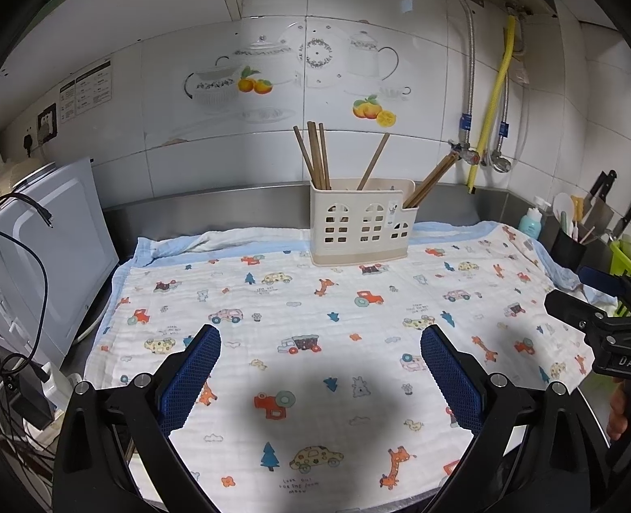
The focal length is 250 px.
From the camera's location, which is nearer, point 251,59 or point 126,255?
point 251,59

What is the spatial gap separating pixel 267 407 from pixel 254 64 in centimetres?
53.8

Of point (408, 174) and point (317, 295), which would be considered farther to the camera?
point (408, 174)

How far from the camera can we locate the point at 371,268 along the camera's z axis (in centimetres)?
44.6

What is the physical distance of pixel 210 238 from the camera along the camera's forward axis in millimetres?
476

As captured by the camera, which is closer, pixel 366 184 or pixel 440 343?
pixel 440 343

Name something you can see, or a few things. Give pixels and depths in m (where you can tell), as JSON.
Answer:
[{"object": "white quilted cloth", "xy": [318, 319], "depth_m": 0.345}, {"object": "tiled wall", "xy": [277, 95], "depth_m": 0.401}, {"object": "white appliance", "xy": [46, 254]}]

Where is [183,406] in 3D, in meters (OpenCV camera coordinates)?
(-0.045, 0.051, 0.066)

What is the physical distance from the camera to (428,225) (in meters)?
0.59

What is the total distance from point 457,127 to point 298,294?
0.55 metres

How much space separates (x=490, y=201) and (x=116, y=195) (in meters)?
0.99

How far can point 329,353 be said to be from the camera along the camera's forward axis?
296 mm

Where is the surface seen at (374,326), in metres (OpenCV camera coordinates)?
(0.082, 0.098, 0.334)

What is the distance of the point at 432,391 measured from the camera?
0.24 m

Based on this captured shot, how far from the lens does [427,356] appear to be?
0.10m

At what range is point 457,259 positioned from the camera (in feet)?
1.56

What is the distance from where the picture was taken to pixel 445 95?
17.28 inches

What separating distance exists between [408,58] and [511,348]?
1.923 feet
